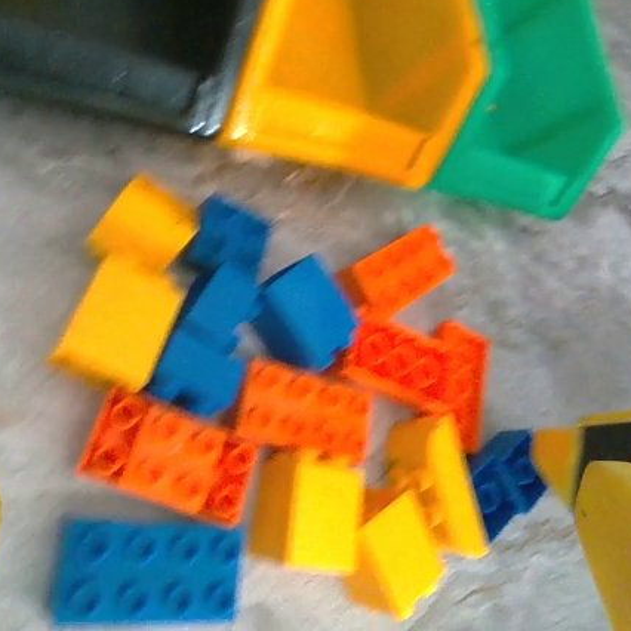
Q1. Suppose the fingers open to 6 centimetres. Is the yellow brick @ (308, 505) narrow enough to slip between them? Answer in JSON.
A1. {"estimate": true}

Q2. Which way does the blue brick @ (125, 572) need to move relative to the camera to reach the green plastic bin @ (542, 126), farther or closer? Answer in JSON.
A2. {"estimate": "farther"}

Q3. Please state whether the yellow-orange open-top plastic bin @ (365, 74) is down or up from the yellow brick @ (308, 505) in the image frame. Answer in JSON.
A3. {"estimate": "up"}

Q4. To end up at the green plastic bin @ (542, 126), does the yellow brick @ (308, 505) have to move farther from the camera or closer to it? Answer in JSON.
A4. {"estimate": "farther"}

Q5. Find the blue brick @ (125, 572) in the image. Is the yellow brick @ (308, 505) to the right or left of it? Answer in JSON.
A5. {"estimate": "right"}

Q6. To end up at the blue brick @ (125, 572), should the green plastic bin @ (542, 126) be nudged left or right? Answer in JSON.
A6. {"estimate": "left"}

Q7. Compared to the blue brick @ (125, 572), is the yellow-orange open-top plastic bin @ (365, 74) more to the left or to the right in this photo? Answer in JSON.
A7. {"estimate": "right"}

